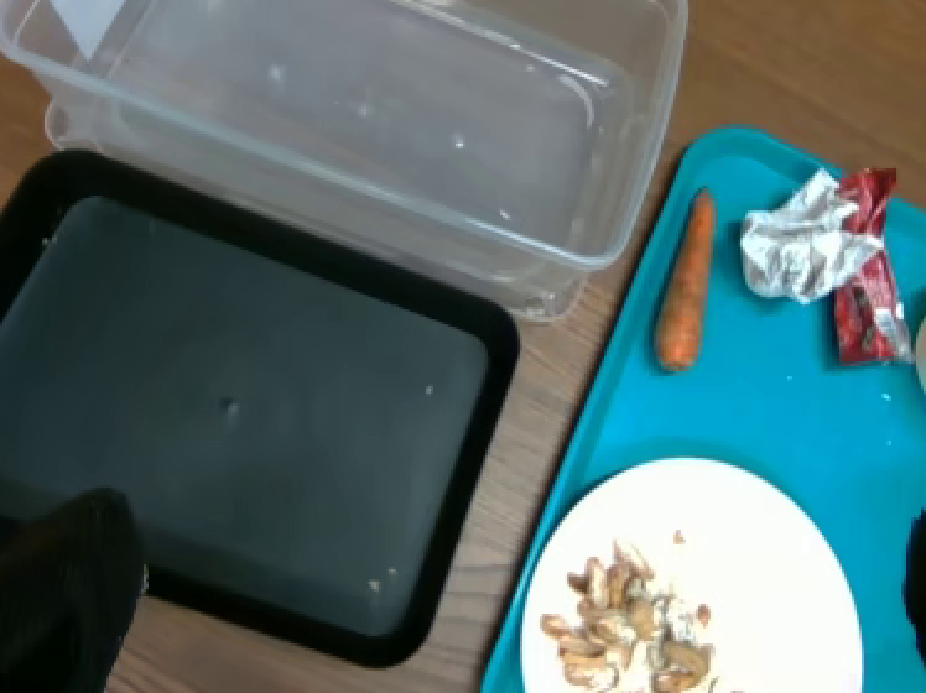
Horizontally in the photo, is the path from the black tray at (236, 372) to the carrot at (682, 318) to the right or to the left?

right

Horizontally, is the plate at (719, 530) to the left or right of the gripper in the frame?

right

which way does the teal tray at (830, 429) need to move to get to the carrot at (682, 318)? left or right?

left

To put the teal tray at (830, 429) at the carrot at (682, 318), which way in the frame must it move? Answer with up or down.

up

